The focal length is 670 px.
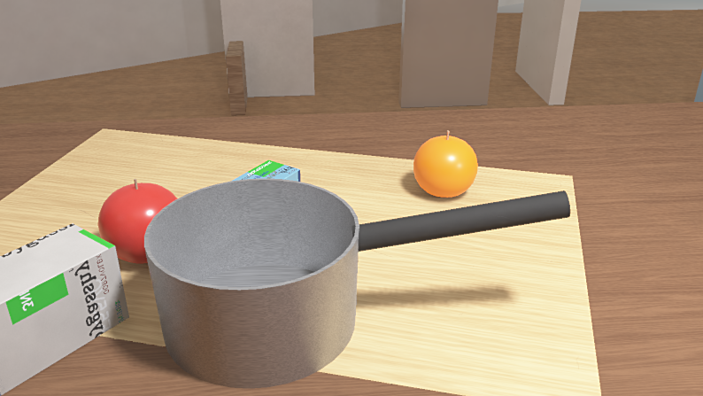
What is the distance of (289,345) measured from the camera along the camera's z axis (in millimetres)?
499

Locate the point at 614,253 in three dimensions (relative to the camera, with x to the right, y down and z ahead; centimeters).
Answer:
(26.8, 5.7, 67.8)

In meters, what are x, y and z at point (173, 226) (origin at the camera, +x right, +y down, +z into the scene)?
(-0.153, 0.024, 0.577)

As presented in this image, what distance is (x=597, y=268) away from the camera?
654 millimetres

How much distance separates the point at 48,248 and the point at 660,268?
56.1 centimetres

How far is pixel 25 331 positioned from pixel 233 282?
0.182 meters

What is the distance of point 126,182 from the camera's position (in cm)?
81.2

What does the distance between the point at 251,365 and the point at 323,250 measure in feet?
0.497

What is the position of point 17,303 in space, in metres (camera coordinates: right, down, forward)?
(-0.245, 0.077, 0.493)

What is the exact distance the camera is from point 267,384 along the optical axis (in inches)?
20.13

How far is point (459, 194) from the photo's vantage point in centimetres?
76.6

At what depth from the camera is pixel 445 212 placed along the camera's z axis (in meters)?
0.534

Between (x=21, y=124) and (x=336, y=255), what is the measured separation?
0.608m

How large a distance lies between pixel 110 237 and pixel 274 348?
0.222 meters

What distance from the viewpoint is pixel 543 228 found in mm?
721

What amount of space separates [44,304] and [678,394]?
489mm

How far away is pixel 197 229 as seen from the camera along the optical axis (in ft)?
1.980

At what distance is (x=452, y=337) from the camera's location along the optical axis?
0.564 m
